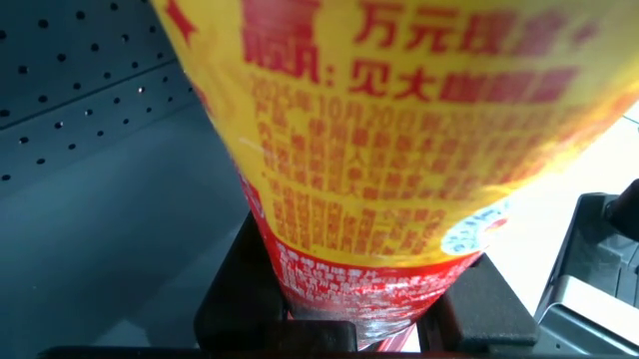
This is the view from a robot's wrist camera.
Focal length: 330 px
The camera is separated from point x=53, y=101 by 25.3 centimetres.
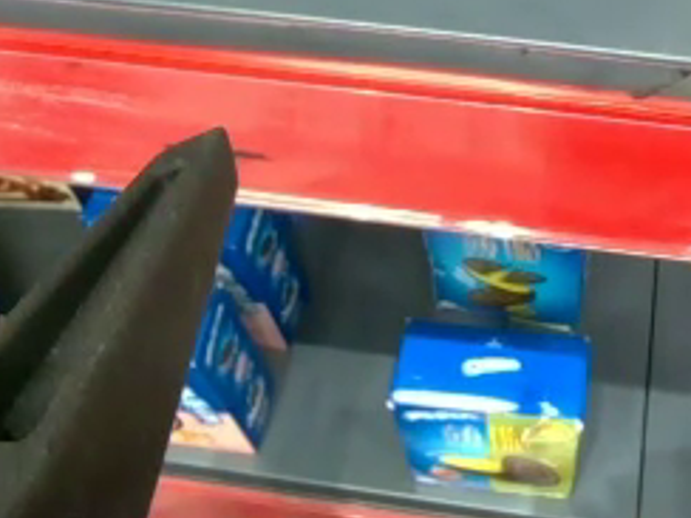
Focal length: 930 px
The camera is separated from point x=485, y=174 by 21.9 centimetres.
